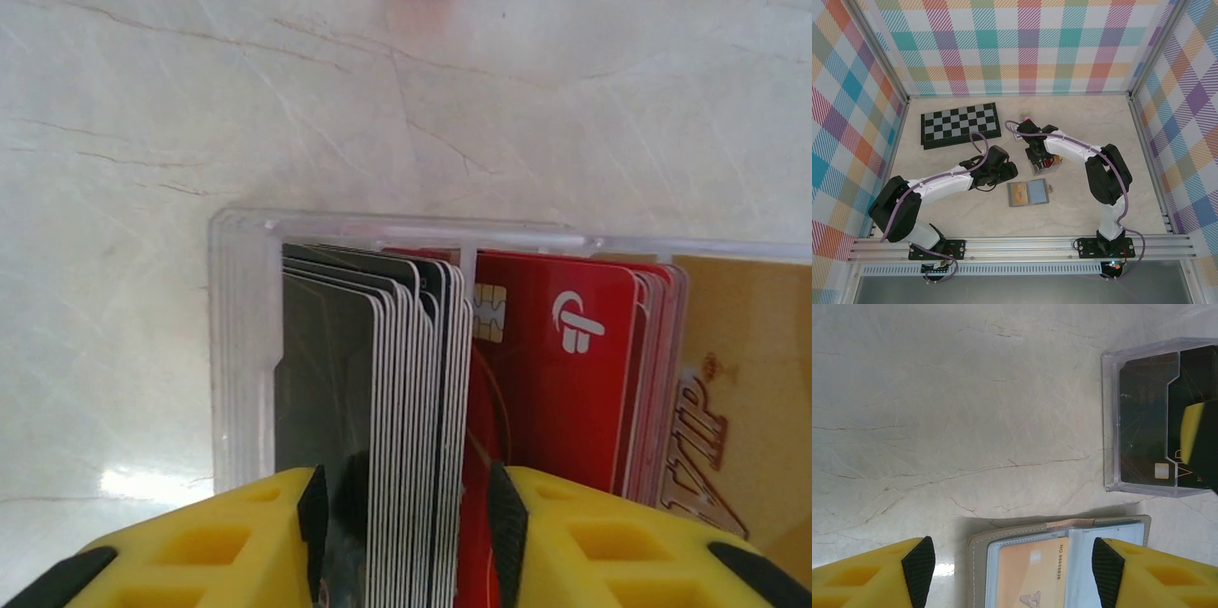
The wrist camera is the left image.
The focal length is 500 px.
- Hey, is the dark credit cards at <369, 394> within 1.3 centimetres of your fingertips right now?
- Nope.
